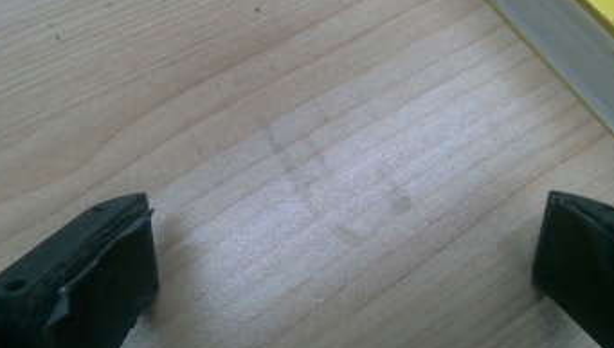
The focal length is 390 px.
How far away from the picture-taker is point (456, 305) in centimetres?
9.4

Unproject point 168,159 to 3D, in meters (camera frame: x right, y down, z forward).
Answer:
(-0.038, -0.004, 0.107)

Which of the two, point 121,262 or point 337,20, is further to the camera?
point 337,20

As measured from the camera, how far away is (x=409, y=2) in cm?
12.5

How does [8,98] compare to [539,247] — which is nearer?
[539,247]

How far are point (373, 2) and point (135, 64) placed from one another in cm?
7.6

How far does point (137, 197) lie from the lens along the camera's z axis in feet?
0.26

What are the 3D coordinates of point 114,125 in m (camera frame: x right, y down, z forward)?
(-0.055, -0.014, 0.110)

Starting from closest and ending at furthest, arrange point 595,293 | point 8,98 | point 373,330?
1. point 595,293
2. point 373,330
3. point 8,98

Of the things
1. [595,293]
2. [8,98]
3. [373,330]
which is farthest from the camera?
[8,98]

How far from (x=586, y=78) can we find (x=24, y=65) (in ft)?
0.54

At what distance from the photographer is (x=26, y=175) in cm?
10.5

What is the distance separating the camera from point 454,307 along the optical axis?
0.309ft

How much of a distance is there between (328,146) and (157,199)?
1.89 inches

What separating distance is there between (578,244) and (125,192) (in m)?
0.10

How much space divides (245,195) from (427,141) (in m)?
0.05

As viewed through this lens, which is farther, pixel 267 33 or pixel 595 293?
pixel 267 33

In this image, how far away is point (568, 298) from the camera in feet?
0.25

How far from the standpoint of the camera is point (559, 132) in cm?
11.0

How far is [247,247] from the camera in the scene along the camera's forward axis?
99mm

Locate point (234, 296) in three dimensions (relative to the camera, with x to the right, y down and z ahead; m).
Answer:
(-0.018, 0.030, 0.095)

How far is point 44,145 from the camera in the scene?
0.11m

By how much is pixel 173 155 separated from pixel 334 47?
0.188 ft
